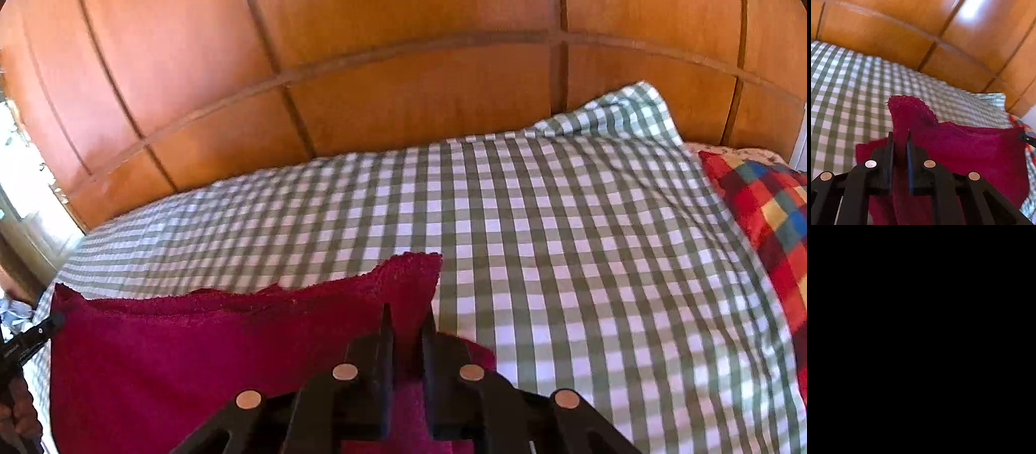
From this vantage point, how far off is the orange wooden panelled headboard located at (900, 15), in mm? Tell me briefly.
Maybe 375 mm.
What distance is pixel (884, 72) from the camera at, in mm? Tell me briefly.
377 mm, roughly.
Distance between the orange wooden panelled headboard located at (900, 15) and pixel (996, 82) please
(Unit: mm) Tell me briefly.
About 598 mm, straight-line.
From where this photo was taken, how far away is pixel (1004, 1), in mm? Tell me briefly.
It's roughly 398 mm from the lens.
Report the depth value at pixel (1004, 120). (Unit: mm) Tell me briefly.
I'd estimate 725 mm.
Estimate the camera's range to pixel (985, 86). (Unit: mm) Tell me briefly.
Its depth is about 718 mm.
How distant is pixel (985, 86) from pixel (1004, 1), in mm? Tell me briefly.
Close to 449 mm.
